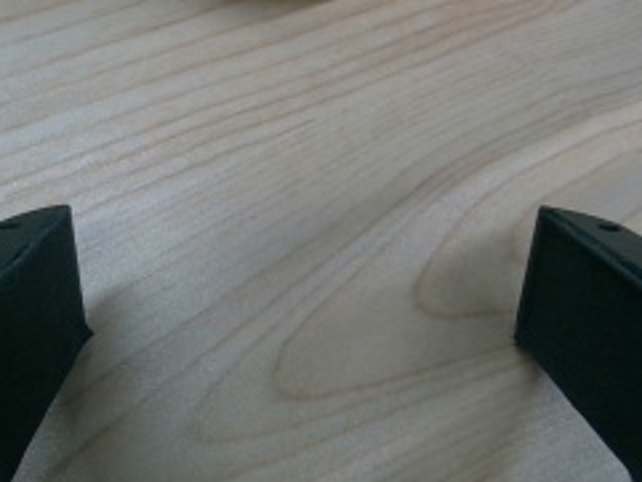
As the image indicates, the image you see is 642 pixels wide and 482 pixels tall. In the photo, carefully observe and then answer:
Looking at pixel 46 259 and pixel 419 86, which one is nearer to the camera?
pixel 46 259

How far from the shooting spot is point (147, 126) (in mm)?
120

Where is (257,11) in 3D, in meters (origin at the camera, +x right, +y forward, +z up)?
(-0.015, 0.137, 0.054)

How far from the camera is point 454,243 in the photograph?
11.6cm

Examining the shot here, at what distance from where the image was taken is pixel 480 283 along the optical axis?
113 millimetres

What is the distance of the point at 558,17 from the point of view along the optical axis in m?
0.15

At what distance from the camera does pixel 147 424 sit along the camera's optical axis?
94 mm

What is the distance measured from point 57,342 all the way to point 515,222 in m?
0.09

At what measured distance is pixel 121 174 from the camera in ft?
0.38

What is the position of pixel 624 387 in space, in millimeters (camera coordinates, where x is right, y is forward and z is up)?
(39, 78, -19)

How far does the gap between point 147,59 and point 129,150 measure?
0.02m

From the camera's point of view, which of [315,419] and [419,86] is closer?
[315,419]

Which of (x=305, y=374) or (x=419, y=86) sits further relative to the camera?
(x=419, y=86)

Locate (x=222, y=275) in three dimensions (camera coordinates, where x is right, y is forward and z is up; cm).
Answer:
(-1.9, 10.8, -0.7)

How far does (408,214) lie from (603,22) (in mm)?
75

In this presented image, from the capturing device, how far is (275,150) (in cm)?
12.1

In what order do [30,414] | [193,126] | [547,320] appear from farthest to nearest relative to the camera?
[193,126] > [547,320] > [30,414]

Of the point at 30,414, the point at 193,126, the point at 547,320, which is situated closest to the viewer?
the point at 30,414

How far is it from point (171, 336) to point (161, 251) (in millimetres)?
17

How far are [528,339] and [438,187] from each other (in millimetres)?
35

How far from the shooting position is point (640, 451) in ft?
0.25

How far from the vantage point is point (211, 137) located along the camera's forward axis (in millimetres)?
121

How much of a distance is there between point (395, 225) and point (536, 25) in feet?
0.22
